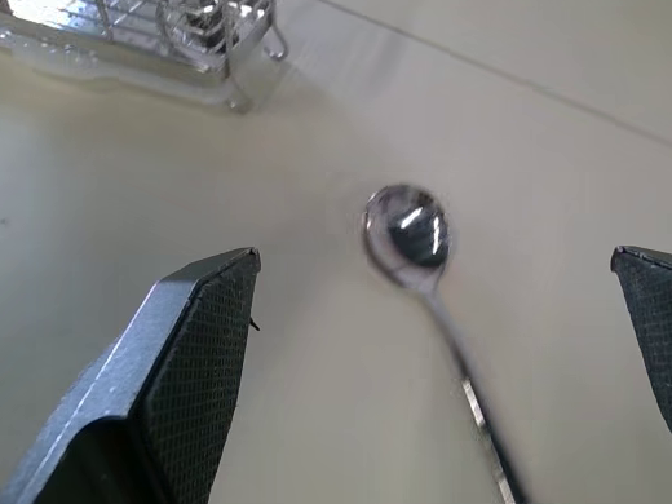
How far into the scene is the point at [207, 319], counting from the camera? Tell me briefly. 7.7 centimetres or so.
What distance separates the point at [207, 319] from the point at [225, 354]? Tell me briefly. Looks like 1.0 centimetres.
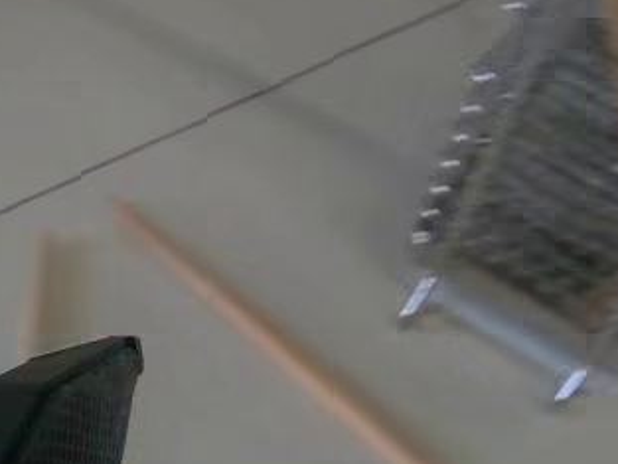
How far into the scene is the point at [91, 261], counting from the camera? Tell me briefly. 25.1 centimetres or so.
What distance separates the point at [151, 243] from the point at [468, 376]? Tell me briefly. Looks like 11.2 centimetres.
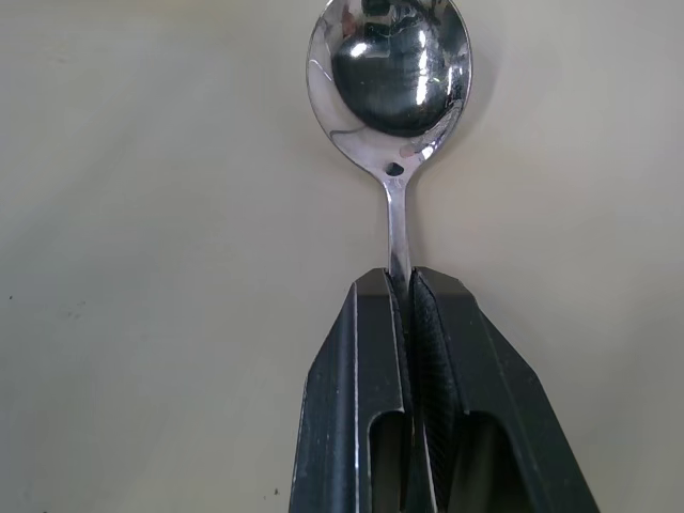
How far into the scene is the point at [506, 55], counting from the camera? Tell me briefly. 12.5 centimetres or so.
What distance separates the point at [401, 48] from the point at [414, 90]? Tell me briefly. Looks like 1.1 centimetres.
